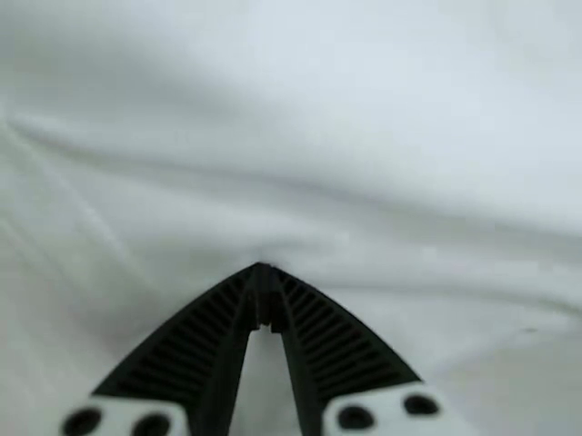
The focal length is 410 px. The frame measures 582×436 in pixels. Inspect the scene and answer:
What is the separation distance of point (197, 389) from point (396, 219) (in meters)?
0.094

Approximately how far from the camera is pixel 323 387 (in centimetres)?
9.1

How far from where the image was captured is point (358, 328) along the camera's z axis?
0.109 meters

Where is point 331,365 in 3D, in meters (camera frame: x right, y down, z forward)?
(0.010, 0.035, 0.098)

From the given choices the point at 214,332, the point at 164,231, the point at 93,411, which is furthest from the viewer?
the point at 164,231

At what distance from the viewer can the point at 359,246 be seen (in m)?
0.156

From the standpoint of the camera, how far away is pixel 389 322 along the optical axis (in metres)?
0.164

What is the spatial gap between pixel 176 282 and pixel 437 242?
99 mm

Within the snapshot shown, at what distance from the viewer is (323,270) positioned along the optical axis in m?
0.156

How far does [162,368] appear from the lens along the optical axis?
3.80 inches

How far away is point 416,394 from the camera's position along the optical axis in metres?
0.086

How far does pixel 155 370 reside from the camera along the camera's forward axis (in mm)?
96

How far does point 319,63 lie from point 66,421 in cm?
11.4

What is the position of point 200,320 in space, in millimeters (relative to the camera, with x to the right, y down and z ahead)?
(-25, 28, 114)

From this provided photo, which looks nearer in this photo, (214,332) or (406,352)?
(214,332)

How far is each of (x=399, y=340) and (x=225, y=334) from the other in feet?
0.282

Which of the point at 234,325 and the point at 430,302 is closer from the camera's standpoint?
the point at 234,325

